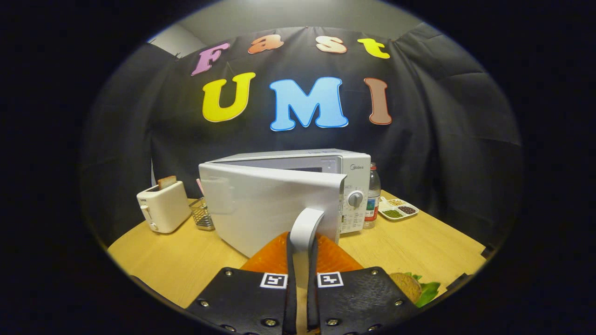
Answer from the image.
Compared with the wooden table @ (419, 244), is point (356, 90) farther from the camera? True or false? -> true
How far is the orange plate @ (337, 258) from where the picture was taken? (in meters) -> 0.087 m
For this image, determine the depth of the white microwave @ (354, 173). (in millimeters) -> 327 mm
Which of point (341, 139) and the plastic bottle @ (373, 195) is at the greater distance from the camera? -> point (341, 139)
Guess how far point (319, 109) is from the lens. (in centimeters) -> 62.3 cm
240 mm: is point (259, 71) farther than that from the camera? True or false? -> true
